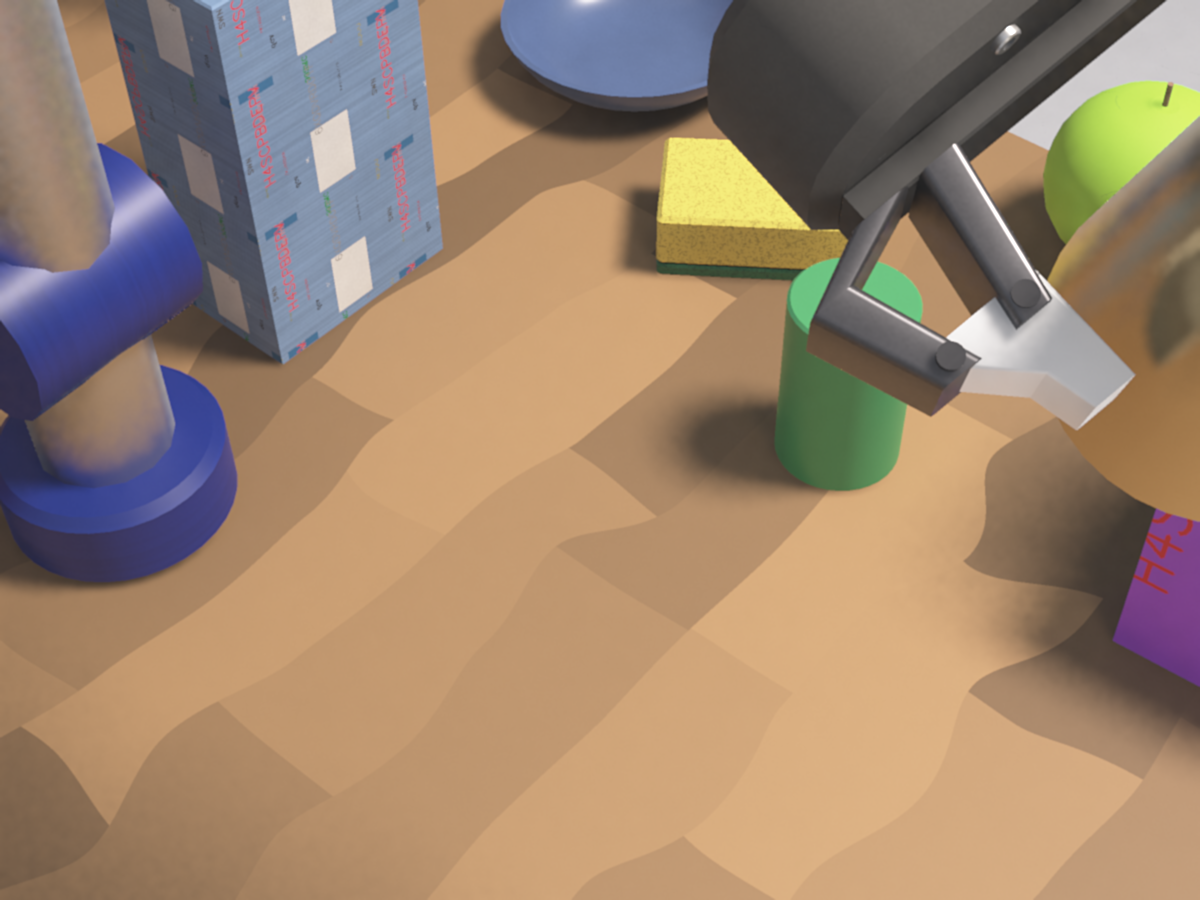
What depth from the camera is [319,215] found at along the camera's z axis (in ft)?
2.28

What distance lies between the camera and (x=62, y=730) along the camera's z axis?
1.989ft

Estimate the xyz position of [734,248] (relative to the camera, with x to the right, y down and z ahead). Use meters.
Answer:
(0.055, -0.083, 0.741)

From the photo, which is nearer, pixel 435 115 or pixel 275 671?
pixel 275 671

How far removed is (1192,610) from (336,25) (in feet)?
1.18

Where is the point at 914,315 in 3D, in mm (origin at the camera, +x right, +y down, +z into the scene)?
(110, -47, 628)

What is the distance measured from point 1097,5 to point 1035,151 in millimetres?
541

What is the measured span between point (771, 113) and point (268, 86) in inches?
15.54

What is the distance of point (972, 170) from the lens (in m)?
0.28

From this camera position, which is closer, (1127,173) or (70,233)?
(70,233)

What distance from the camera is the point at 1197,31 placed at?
243.9cm

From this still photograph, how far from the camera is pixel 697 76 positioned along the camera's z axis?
0.84 meters

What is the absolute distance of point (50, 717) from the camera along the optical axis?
610 millimetres

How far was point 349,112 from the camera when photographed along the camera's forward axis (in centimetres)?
67.9

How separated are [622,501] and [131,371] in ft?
0.60

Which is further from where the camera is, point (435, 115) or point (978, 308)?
point (435, 115)

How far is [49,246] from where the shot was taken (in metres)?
0.55
